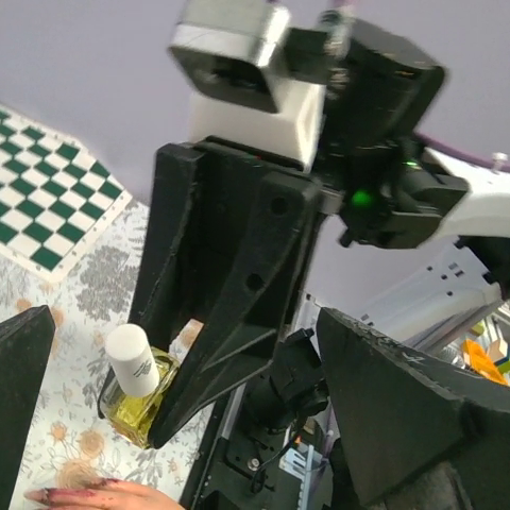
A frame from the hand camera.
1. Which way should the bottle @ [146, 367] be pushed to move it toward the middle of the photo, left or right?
Right
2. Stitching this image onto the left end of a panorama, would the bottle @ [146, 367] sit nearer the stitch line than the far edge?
No
